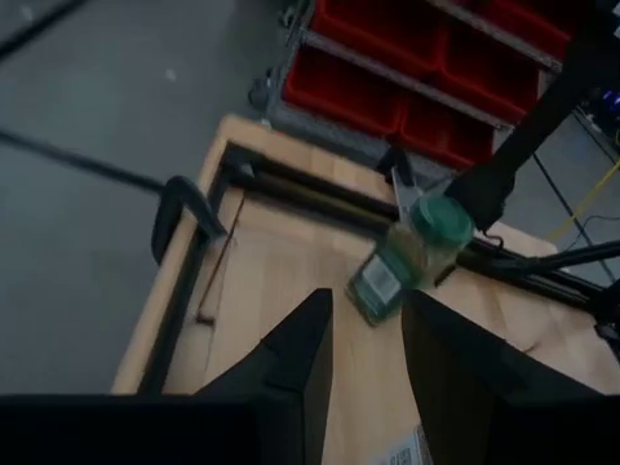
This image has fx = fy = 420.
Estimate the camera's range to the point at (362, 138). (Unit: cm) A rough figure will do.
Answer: 200 centimetres.
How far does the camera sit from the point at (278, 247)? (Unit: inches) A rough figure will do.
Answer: 14 inches.
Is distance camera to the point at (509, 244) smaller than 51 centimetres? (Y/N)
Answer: N.
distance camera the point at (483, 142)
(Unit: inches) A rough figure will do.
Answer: 86 inches.
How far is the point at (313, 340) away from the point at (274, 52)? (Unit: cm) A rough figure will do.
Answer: 314 centimetres.
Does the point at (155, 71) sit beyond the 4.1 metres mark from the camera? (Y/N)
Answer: N.
